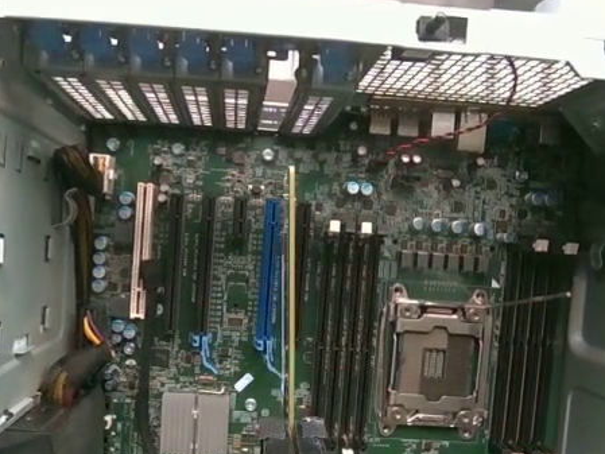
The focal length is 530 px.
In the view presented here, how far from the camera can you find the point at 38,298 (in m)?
0.27

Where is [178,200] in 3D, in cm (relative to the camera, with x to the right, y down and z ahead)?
(-7.9, -1.7, 33.6)

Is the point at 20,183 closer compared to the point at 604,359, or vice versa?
the point at 20,183

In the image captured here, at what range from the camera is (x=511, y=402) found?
0.36 metres

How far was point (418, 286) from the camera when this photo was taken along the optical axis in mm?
362

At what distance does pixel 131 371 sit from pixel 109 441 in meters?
0.05

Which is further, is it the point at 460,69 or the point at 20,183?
the point at 460,69

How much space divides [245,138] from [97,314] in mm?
147

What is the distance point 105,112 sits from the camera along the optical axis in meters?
0.31

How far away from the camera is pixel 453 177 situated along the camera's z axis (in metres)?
0.37

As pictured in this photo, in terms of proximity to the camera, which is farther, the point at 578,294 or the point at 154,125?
the point at 578,294

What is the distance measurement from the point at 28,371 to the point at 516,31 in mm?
267

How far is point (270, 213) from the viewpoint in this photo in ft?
1.12

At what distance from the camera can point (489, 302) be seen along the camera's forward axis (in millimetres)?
369

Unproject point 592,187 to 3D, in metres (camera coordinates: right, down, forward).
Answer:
(0.190, -0.025, 0.369)

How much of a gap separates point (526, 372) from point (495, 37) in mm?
244

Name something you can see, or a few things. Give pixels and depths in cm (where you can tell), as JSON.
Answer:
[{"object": "ram", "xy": [290, 293]}, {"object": "empty processor socket", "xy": [433, 361], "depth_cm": 36.0}]

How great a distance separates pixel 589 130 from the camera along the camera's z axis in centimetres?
31.4
